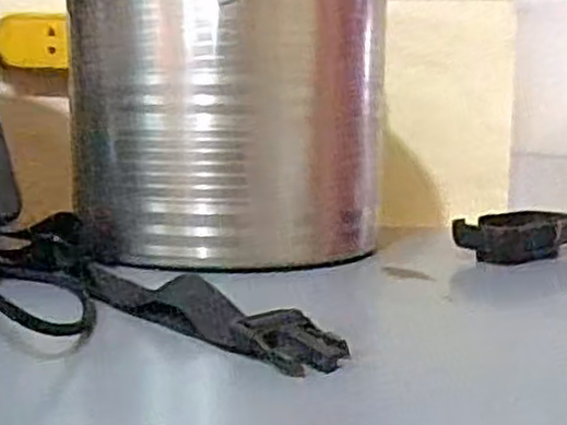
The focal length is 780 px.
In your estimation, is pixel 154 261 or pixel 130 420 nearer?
pixel 154 261

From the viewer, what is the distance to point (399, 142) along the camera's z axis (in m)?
0.80

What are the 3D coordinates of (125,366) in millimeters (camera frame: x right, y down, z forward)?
(-115, 112, 560)

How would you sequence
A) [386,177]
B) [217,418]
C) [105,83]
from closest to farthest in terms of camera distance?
[105,83], [217,418], [386,177]

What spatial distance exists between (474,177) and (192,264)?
39.1cm

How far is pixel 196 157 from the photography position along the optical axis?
0.52 m

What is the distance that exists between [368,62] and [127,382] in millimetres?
286

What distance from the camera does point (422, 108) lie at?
2.624 ft

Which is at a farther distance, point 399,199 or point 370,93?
point 399,199

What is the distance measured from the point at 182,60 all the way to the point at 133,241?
124 mm

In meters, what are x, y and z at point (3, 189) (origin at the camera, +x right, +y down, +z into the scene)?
(-0.174, -0.014, 0.484)

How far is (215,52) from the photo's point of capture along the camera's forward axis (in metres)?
0.52

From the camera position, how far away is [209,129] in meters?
0.52

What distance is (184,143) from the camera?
20.28 inches

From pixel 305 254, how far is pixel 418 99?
33.0 centimetres

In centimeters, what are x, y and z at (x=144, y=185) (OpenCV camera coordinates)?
(-9.1, -1.8, 50.9)

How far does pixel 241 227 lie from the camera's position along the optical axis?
20.43 inches

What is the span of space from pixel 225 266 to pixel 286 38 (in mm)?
156

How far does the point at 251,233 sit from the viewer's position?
20.46 inches

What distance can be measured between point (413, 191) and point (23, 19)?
418 mm

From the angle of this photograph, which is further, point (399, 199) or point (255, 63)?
point (399, 199)

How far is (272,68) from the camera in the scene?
0.52 meters

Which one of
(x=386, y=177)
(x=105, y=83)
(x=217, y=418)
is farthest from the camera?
(x=386, y=177)
